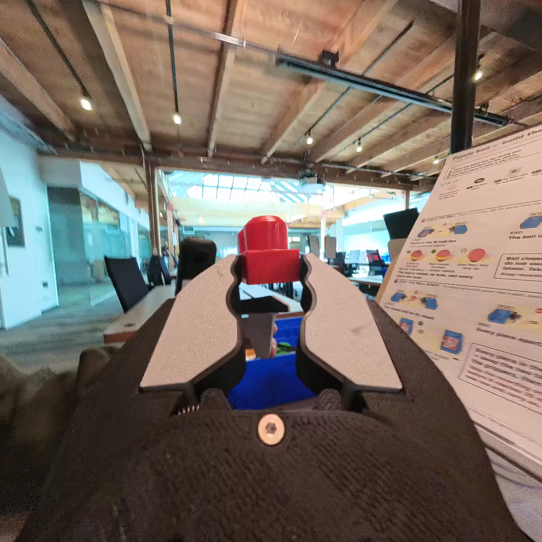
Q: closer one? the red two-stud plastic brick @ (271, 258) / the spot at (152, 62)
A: I'd say the red two-stud plastic brick @ (271, 258).
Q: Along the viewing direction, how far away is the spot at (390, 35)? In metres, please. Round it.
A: I'd say 2.63 metres.
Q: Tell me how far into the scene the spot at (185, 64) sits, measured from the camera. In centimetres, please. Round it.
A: It's about 296 centimetres away.
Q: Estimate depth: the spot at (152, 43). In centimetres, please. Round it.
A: Somewhere near 266 centimetres.
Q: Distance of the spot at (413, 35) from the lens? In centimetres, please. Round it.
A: 264 centimetres or so.
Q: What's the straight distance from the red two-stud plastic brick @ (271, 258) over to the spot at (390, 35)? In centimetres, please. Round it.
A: Estimated: 395 centimetres.
